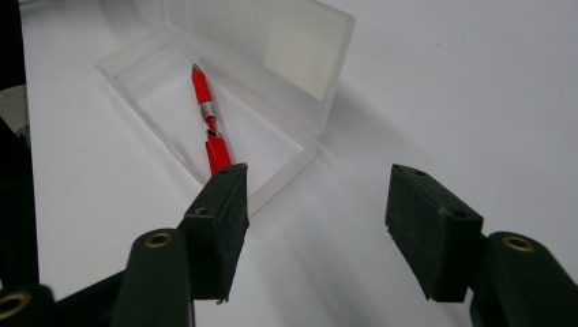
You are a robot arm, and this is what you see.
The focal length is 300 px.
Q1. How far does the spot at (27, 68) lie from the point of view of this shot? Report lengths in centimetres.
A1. 30.9 centimeters

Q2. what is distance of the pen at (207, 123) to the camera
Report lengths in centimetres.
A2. 21.6 centimeters

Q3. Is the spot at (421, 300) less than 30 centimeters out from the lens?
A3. Yes

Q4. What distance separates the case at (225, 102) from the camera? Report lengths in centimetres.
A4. 23.8 centimeters

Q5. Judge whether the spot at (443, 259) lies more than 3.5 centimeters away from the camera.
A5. Yes

